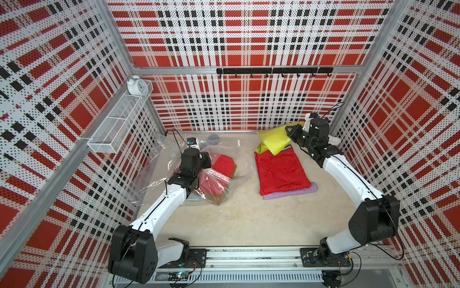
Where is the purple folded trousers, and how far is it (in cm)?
(273, 196), 90.9 cm
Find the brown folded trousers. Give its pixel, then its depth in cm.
(218, 200), 83.0 cm
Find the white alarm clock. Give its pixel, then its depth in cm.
(137, 86), 81.4 cm
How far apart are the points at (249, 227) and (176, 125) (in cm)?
84.4
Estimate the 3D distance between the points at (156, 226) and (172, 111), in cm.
86.2
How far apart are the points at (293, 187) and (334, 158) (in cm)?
38.3
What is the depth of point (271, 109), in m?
1.17
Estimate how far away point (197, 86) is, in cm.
101.2
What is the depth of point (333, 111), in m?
1.16
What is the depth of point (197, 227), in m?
0.84
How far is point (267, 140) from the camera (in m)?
0.82
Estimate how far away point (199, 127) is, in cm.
127.3
